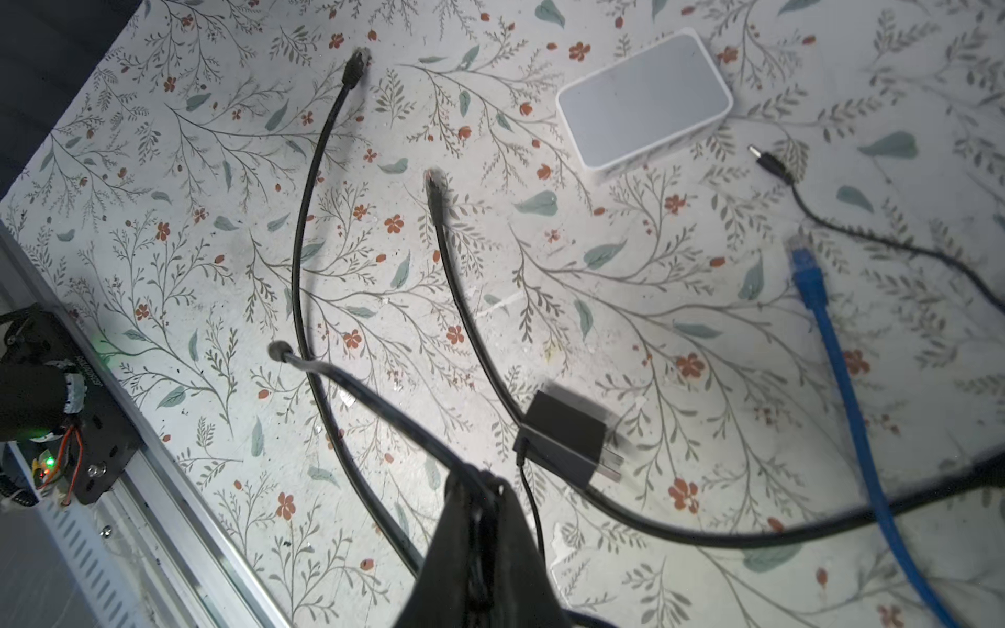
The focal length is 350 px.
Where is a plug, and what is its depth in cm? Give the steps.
Location: (560, 439)
Edge pixels: (560, 477), (585, 413)
Size in the image = sqrt((585 - 560)^2 + (477 - 413)^2) = 69 px
Real size ≈ 4.2 cm
Distance = focal length * real size / size in the image = 350 * 4.2 / 69 = 21.3 cm
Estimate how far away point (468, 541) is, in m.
0.070
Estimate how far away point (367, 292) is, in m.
0.295
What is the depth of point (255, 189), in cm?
34.0
